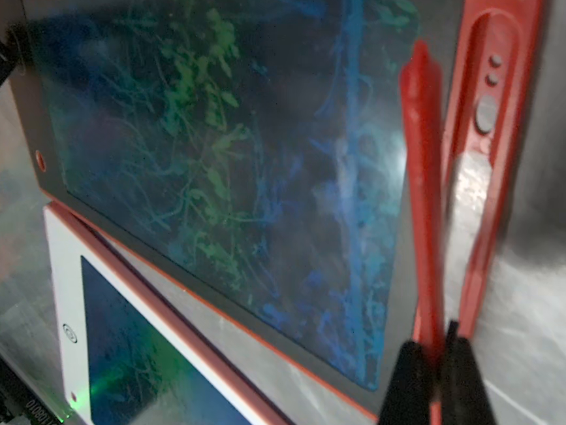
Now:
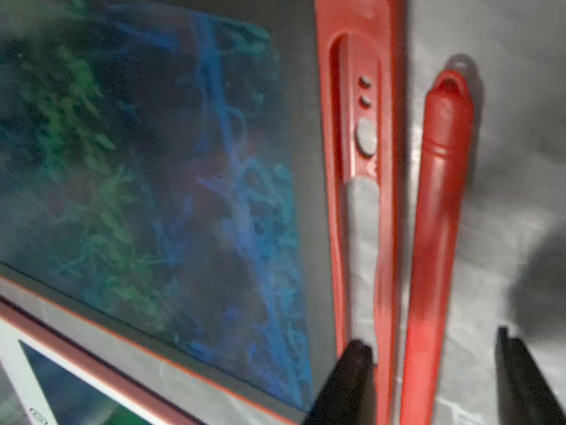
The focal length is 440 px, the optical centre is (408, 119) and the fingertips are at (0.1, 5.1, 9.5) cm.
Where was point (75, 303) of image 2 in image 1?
[156, 254]
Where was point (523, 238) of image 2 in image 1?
out of view
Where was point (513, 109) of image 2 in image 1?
out of view
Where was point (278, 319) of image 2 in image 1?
[360, 288]
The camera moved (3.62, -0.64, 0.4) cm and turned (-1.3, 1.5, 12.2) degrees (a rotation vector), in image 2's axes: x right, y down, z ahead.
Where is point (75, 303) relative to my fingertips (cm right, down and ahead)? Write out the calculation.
In image 1: (156, 254)
Lens distortion: small
Without the rotation = (156, 254) rotated by (1.3, -1.5, -12.2) degrees = (176, 297)
Shift in x = 176 - 75 = 101 px
Pixels from centre = 176 - 408 = -232 px
Depth = (focal length × move right - pixels from centre × move ahead) / shift = (440 × 3.62 - (-232) × 0.4) / 101 = (1592.8 - (-92.8)) / 101 = 1685.6 / 101 = 16.7 cm
Right of the camera ≈ -12.7 cm
Down from the camera ≈ 6.5 cm
From the fingertips = (right, down, depth) - fingertips = (-12.7, 6.5, 16.7) - (0.1, 5.1, 9.5) = (-12.8, 1.4, 7.2) cm
Between the fingers? no
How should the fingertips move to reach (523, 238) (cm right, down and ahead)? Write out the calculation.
In image 1: out of view, so can't triangulate
Depth by eye ≈ 8.8 cm
Right of the camera ≈ 2.3 cm
Down from the camera ≈ 2.2 cm
From the fingertips = (right, down, depth) - fingertips = (2.3, 2.2, 8.8) - (0.1, 5.1, 9.5) = (2.2, -2.9, -0.7) cm
Between the fingers? no
